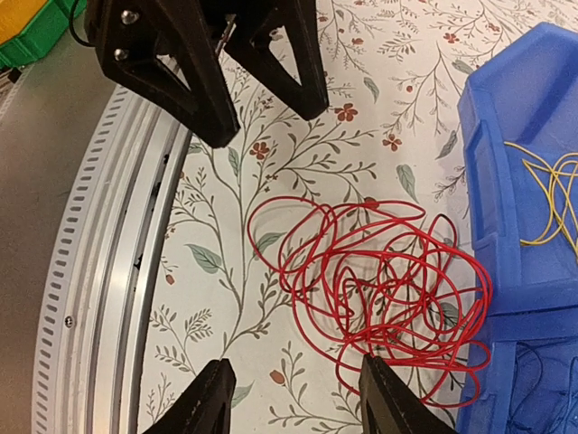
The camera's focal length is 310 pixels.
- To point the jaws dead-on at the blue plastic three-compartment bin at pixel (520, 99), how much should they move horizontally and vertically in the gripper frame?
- Move the gripper 16cm to the right and 9cm up.
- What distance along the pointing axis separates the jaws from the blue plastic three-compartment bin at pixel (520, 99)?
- Estimated 11cm.
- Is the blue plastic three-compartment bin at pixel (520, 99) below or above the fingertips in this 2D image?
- The blue plastic three-compartment bin at pixel (520, 99) appears above the fingertips in the 2D image.
